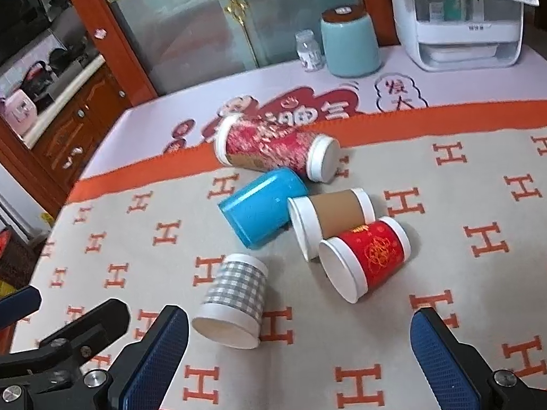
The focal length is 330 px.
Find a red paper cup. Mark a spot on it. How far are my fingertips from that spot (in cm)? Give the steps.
Where the fingertips would meet: at (301, 317), depth ≈ 12.9 cm
Red paper cup: at (357, 260), depth ≈ 30.4 cm
Ahead = object depth - fingertip depth = 30.4 - 12.9 = 17.5 cm
Right of the fingertips ≈ 5.4 cm
Down from the fingertips ≈ -0.6 cm
Distance = sqrt(ahead^2 + right^2 + down^2) = sqrt(17.5^2 + 5.4^2 + (-0.6)^2) = 18.3 cm
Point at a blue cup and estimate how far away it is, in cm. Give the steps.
Location: (257, 209)
Edge pixels: (233, 229), (302, 182)
Apparent size = sqrt((302 - 233)^2 + (229 - 182)^2) = 83 px
Physical size ≈ 10.3 cm
Distance from the camera = focal length * physical size / apparent size = 330 * 10.3 / 83 = 41.0 cm
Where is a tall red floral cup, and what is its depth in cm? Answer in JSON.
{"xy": [245, 142], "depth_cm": 45.0}
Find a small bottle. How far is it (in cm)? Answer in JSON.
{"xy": [306, 44], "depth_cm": 62.7}
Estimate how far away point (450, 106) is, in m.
0.495
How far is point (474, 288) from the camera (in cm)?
31.6
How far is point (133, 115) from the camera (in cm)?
80.7
